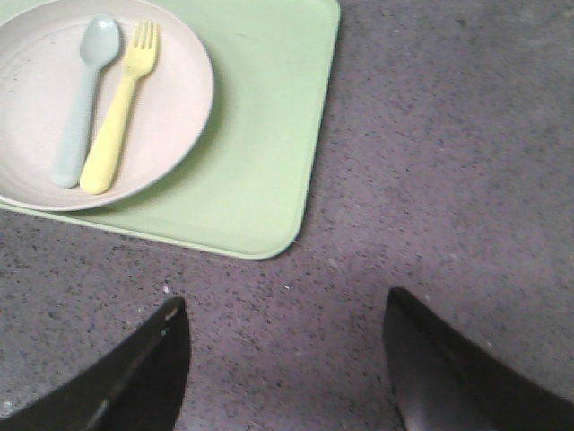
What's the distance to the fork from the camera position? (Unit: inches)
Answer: About 13.7 inches.
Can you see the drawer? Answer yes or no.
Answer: No
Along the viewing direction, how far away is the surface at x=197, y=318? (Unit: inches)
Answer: 11.7 inches from the camera.
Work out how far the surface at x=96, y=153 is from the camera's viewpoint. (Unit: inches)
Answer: Estimated at 13.0 inches.
